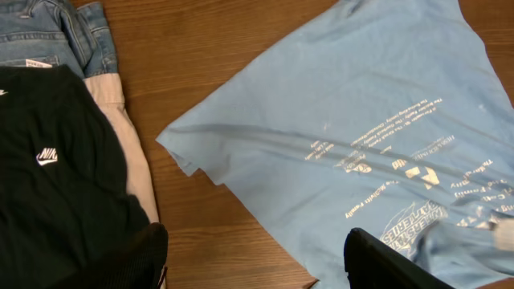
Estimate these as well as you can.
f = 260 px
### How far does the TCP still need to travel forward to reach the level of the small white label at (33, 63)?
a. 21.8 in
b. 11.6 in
b. 11.6 in

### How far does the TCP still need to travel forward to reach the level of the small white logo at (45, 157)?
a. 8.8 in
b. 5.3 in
a. 8.8 in

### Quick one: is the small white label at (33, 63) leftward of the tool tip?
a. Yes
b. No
a. Yes

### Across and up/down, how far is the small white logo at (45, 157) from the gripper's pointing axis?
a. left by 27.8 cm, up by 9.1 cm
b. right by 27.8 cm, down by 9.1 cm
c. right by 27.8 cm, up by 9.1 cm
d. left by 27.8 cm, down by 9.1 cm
d. left by 27.8 cm, down by 9.1 cm

